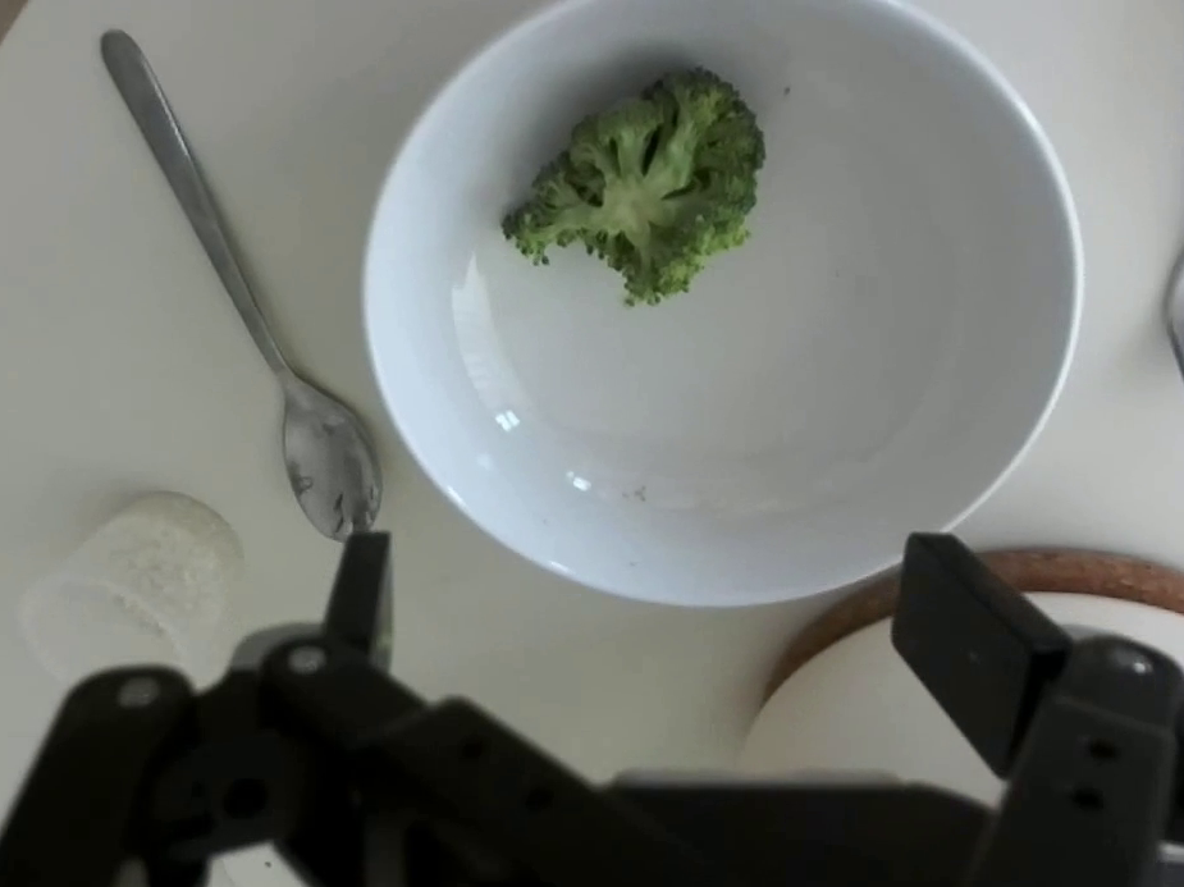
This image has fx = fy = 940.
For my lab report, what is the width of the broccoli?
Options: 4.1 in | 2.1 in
2.1 in
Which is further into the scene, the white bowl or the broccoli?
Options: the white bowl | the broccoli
the white bowl
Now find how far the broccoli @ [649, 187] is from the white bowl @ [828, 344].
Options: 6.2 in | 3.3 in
3.3 in
